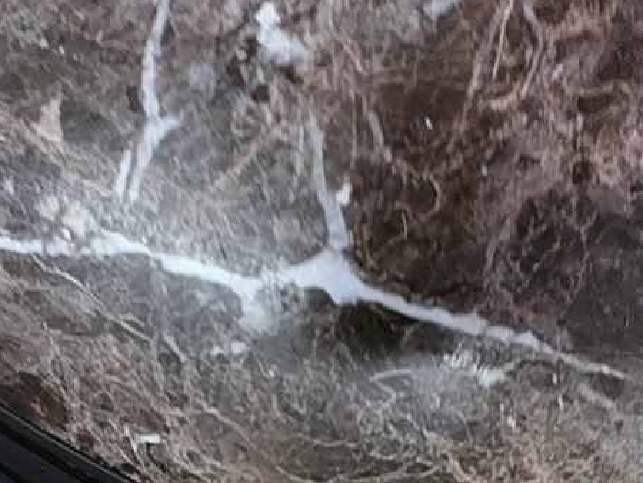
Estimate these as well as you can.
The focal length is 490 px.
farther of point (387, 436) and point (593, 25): point (387, 436)
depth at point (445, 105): 4.9 inches
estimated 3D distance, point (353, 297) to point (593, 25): 4.1 inches
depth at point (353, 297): 5.5 inches
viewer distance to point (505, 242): 5.1 inches
